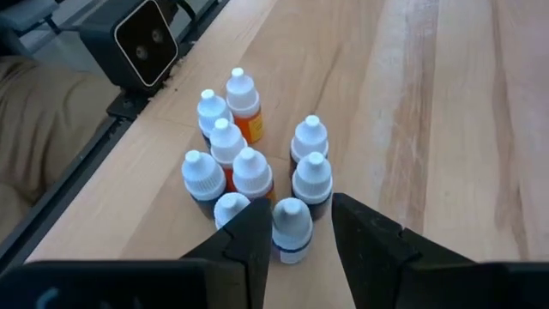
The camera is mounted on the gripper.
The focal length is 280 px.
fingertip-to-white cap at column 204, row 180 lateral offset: left: 1.6in
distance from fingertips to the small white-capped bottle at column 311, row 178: 0.4in
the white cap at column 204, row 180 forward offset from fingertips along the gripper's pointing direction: 0.4in
